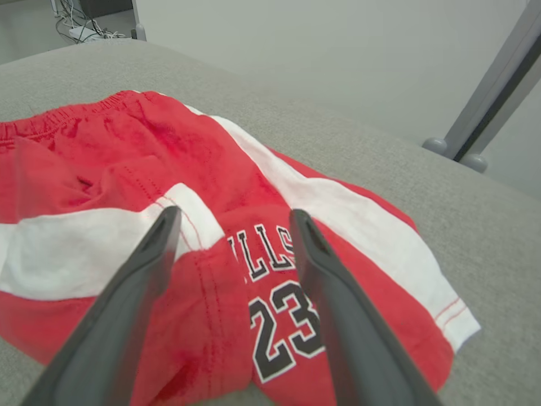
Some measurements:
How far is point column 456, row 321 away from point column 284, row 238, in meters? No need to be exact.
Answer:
0.09 m.
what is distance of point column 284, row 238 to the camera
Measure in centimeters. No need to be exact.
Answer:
14 cm.
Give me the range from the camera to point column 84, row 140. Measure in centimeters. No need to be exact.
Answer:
17 cm.
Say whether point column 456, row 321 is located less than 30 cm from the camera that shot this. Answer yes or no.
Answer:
Yes.
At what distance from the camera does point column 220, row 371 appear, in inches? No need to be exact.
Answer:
4 in.
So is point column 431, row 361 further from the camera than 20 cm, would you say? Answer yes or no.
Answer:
No.
